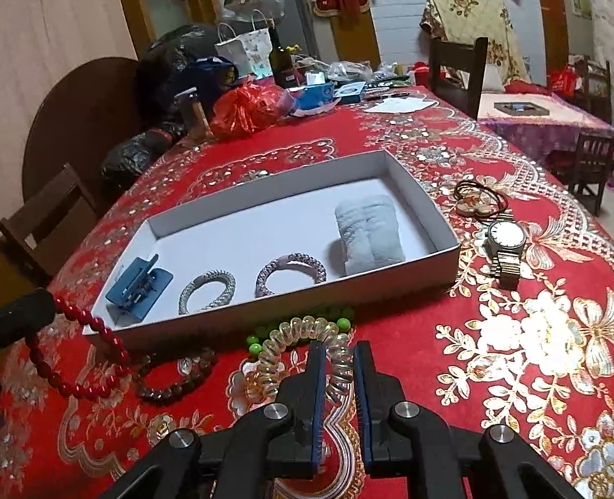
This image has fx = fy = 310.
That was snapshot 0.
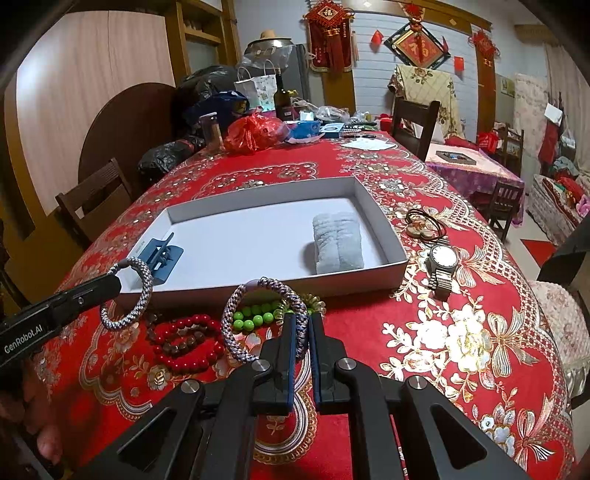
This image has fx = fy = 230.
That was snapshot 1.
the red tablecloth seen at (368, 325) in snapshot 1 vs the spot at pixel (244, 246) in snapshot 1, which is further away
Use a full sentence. Comparing the red tablecloth seen at (368, 325) in snapshot 1 with the spot at pixel (244, 246) in snapshot 1, the object at greater depth is the spot at pixel (244, 246) in snapshot 1.
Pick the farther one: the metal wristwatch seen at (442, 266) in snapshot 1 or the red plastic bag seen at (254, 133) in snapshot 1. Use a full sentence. Of the pair the metal wristwatch seen at (442, 266) in snapshot 1 and the red plastic bag seen at (254, 133) in snapshot 1, the one farther out is the red plastic bag.
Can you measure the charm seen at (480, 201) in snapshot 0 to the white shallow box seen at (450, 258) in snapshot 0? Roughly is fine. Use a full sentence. The Euclidean distance from the charm seen at (480, 201) in snapshot 0 to the white shallow box seen at (450, 258) in snapshot 0 measures 129 millimeters.
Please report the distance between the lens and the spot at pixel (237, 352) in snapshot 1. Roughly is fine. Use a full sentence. Measured from the camera, the spot at pixel (237, 352) in snapshot 1 is 123 millimeters away.
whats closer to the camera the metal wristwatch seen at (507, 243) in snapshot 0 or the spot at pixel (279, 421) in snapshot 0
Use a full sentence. Measured from the camera, the closer of the metal wristwatch seen at (507, 243) in snapshot 0 and the spot at pixel (279, 421) in snapshot 0 is the spot at pixel (279, 421) in snapshot 0.
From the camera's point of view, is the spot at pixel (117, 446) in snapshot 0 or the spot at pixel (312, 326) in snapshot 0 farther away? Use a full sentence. When the spot at pixel (312, 326) in snapshot 0 and the spot at pixel (117, 446) in snapshot 0 are compared by camera distance, the farther is the spot at pixel (117, 446) in snapshot 0.
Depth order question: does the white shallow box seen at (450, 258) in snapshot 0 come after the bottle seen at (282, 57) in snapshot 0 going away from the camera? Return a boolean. False
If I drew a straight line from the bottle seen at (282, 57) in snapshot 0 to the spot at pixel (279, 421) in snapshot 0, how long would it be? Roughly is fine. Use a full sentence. The bottle seen at (282, 57) in snapshot 0 and the spot at pixel (279, 421) in snapshot 0 sit about 1092 millimeters from each other.
